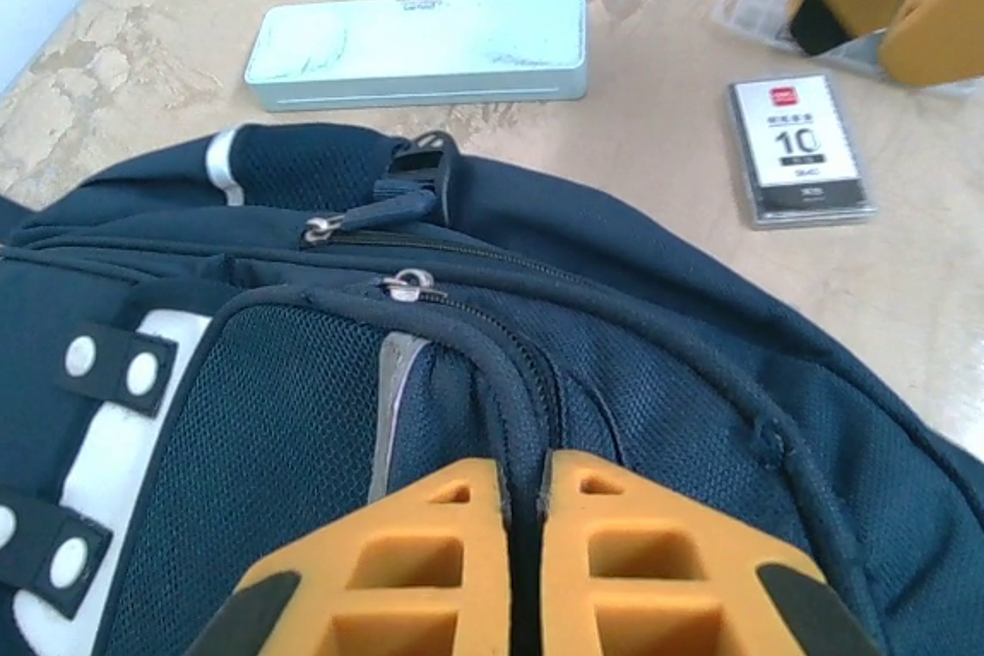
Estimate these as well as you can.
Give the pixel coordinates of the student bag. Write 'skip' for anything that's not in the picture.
x=693, y=350

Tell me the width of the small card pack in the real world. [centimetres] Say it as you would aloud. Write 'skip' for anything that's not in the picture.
five centimetres

